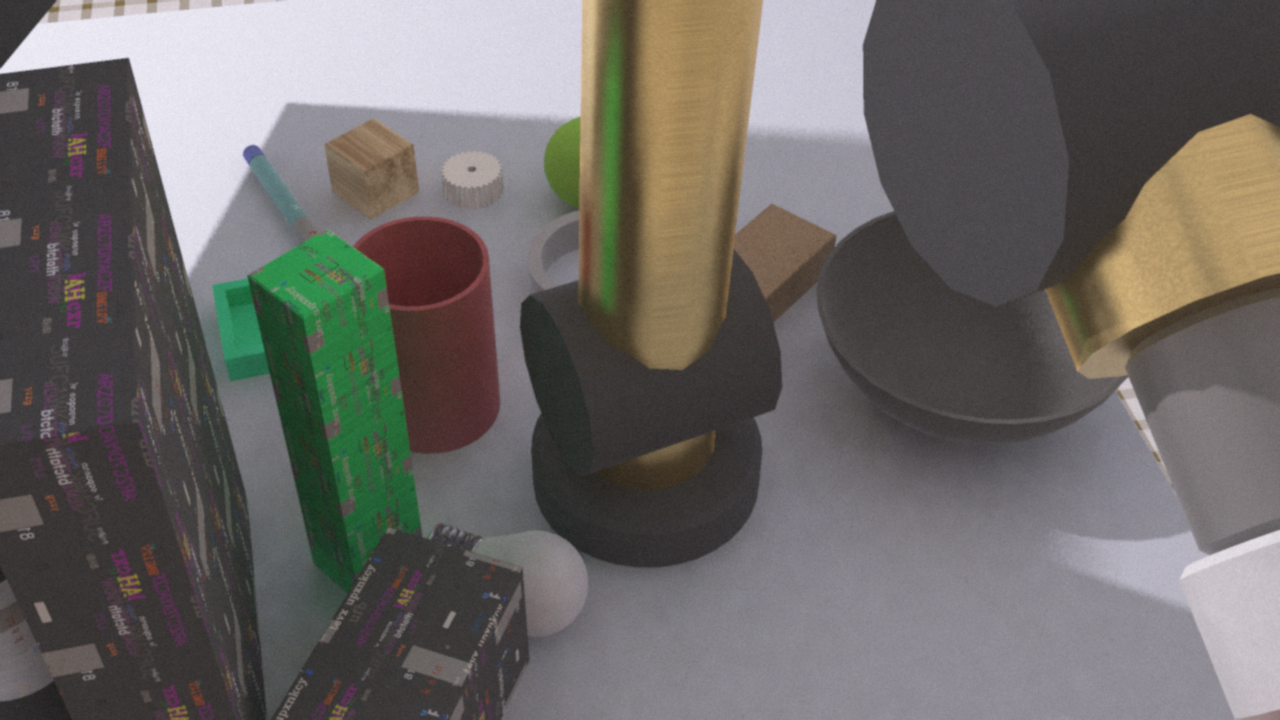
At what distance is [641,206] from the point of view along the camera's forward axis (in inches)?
24.98

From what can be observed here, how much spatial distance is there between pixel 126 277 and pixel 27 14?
0.429 m

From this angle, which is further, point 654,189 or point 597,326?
point 597,326

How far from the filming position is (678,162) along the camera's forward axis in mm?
615

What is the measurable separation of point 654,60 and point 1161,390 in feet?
0.869

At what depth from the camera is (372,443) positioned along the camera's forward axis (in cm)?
70.2

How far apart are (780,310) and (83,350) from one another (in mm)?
496

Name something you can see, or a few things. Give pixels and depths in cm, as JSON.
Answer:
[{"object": "gear", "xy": [472, 180], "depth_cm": 97.9}, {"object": "block", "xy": [372, 168], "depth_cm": 95.4}]

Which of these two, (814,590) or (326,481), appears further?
(814,590)

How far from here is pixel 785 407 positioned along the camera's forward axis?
2.836ft

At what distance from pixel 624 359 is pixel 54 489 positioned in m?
0.286

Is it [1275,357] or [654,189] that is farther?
[654,189]

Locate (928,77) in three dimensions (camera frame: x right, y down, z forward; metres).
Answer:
(0.076, -0.074, 0.399)

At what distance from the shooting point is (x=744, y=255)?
35.97 inches

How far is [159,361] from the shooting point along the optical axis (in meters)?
0.549

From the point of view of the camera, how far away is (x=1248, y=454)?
14.18 inches

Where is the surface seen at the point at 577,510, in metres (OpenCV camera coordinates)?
(-0.032, 0.076, 0.767)

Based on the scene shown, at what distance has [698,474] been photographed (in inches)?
30.79
